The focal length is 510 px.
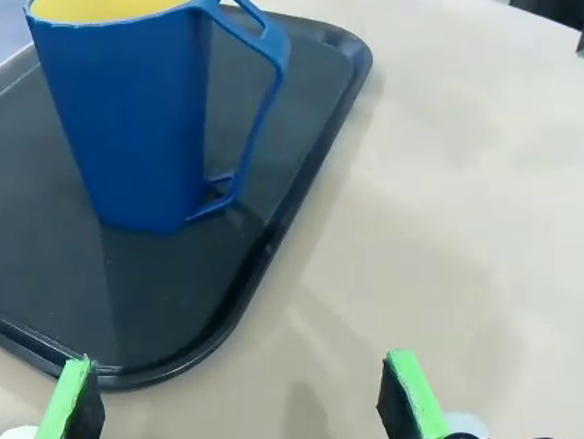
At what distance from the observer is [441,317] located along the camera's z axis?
23.0 cm

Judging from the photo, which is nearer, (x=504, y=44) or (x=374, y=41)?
(x=374, y=41)

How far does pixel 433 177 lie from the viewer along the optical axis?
0.986 feet

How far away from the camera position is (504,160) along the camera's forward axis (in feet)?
1.049

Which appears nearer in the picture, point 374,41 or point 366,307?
point 366,307

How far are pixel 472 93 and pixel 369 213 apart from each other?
0.173 meters

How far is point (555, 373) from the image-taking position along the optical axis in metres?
0.211

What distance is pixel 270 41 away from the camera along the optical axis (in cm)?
19.3

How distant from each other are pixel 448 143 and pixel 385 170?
0.058 m

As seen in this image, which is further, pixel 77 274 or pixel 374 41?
pixel 374 41

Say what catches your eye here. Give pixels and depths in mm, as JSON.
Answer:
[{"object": "mug", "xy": [150, 93], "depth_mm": 185}]

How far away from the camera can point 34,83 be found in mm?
346

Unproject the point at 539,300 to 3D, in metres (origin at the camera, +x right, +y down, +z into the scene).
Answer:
(0.130, 0.041, 0.241)

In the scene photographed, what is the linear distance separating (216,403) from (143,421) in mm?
30

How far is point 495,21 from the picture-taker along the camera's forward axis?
494 mm

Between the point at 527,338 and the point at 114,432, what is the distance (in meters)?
0.191

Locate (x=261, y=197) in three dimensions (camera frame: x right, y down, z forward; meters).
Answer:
(-0.016, -0.012, 0.273)

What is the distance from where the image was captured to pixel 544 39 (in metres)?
0.477
